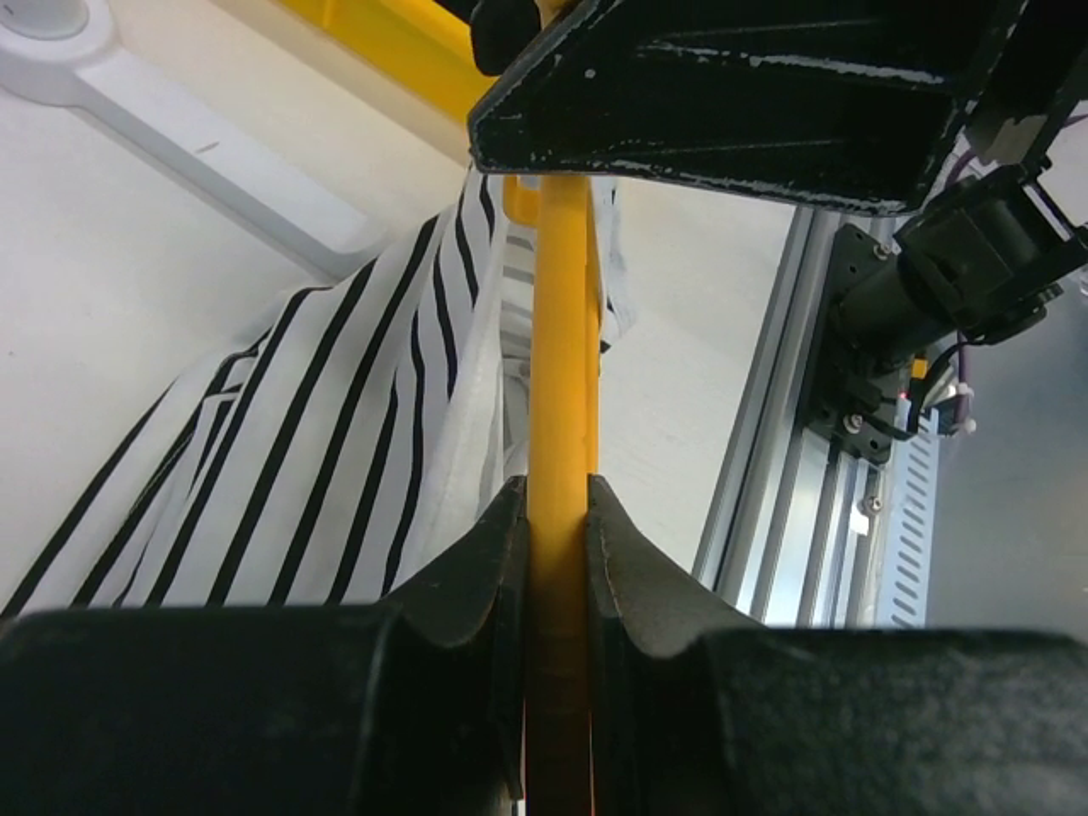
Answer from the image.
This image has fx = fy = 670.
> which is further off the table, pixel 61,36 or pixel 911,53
Pixel 911,53 is higher.
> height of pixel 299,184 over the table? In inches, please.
Its height is 0.7 inches.
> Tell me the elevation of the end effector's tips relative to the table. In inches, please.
The drop is 6.5 inches.
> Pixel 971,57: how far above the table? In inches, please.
It's 10.2 inches up.
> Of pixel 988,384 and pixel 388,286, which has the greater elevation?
It's pixel 388,286.
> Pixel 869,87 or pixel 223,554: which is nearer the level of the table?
Pixel 223,554 is lower.
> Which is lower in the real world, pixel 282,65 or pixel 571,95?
Pixel 282,65 is lower.
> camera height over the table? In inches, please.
It's 11.6 inches up.
